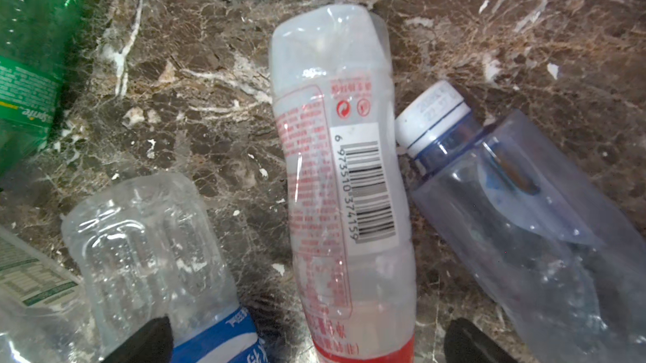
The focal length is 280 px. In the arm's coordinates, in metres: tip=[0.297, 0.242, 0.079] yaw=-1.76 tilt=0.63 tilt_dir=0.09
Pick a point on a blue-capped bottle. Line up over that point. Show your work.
Blue-capped bottle: pixel (138, 234)
Spot straight below the gripper: (312, 315)
Gap right in the picture ≈ -0.076 m
Gap up in the picture ≈ 0.030 m
Picture right, in the arm's axes = (cos(yaw), sin(yaw)) = (cos(-1.76), sin(-1.76)) = (-0.188, -0.982)
Picture up, in the arm's axes = (-sin(yaw), cos(yaw)) = (0.982, -0.188)
Move = gap right · picture right + gap up · picture up = -0.076 · (-0.188, -0.982) + 0.030 · (0.982, -0.188) = (0.044, 0.069) m
Goal = tip + move = (0.297, 0.242) + (0.044, 0.069) = (0.341, 0.311) m
Length of the move = √(0.044² + 0.069²) = 0.082 m
Lined up before the move (within 0.02 m)? 0.082 ≥ 0.02, so no
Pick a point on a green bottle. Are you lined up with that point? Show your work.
Green bottle: pixel (1, 20)
Spot straight below the gripper: (312, 315)
Gap right in the picture ≈ -0.177 m
Gap up in the picture ≈ 0.140 m
Picture right, in the arm's axes = (cos(yaw), sin(yaw)) = (cos(-1.76), sin(-1.76)) = (-0.188, -0.982)
Picture up, in the arm's axes = (-sin(yaw), cos(yaw)) = (0.982, -0.188)
Move = gap right · picture right + gap up · picture up = -0.177 · (-0.188, -0.982) + 0.140 · (0.982, -0.188) = (0.171, 0.147) m
Goal = tip + move = (0.297, 0.242) + (0.171, 0.147) = (0.468, 0.389) m
Length of the move = √(0.171² + 0.147²) = 0.225 m
Lined up (within 0.02 m)? 0.225 ≥ 0.02, so no
